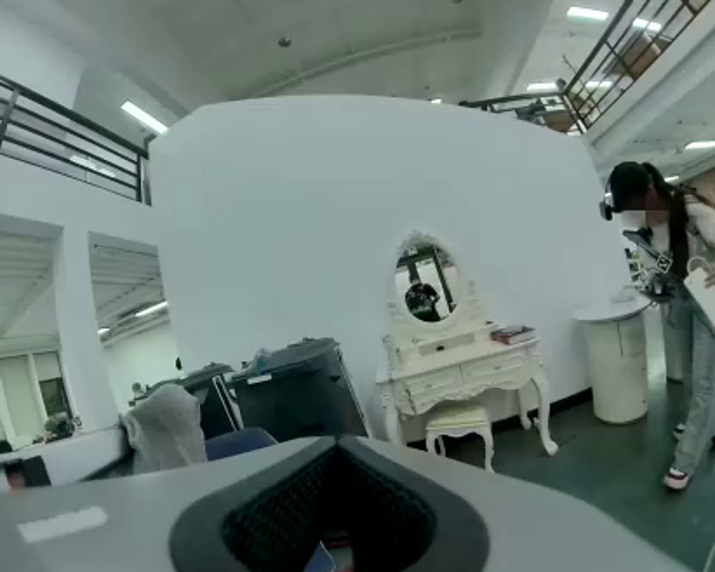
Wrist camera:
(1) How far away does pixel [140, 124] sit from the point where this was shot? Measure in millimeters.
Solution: about 2525 millimeters
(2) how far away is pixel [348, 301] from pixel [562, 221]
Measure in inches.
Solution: about 70 inches
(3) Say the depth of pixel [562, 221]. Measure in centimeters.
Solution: about 177 centimeters
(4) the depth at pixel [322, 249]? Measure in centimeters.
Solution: about 194 centimeters
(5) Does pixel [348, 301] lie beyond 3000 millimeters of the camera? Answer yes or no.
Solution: no
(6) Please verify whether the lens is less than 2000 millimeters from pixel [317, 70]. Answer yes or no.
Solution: no
